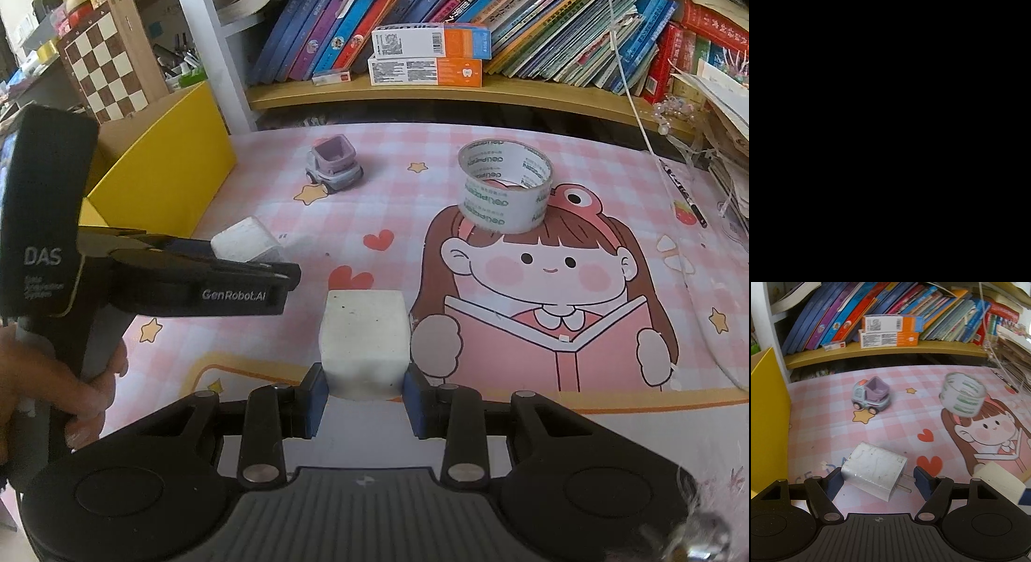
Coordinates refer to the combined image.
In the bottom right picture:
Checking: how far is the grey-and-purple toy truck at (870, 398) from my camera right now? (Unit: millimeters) It's roughly 240 millimeters from the lens.
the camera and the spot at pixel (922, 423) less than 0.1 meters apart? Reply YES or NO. NO.
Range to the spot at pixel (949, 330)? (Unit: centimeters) Approximately 42.5 centimeters.
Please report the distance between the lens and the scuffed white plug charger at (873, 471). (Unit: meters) About 0.130 meters.
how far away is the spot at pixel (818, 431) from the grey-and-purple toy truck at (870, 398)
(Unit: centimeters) Around 9.4 centimeters.
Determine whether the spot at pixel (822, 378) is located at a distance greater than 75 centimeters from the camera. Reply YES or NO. NO.
